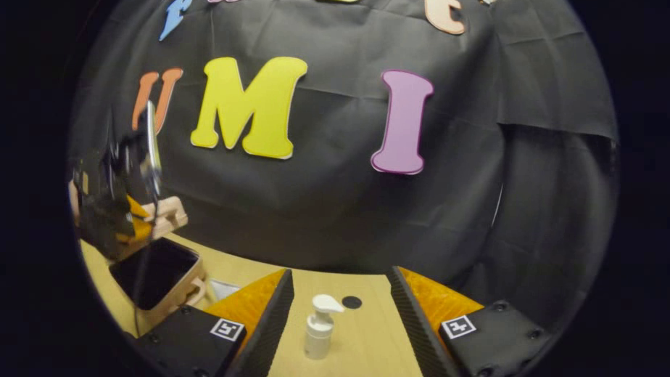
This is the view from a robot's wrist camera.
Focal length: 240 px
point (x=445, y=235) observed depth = 737 mm
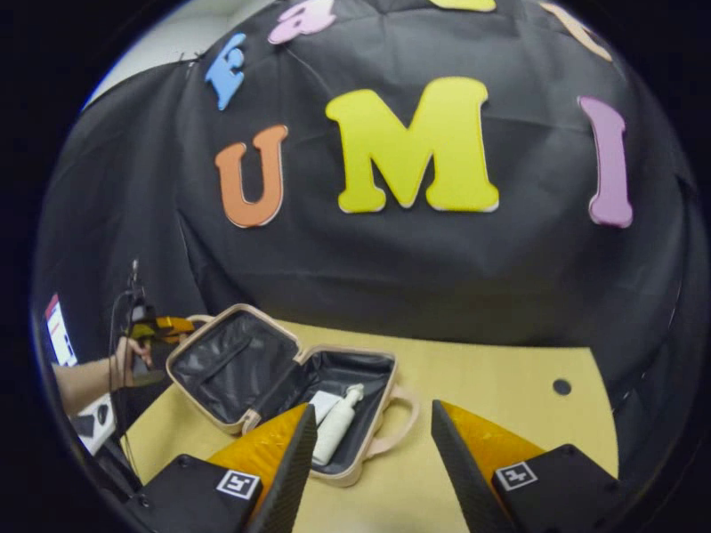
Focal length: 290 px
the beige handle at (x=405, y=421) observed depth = 501 mm
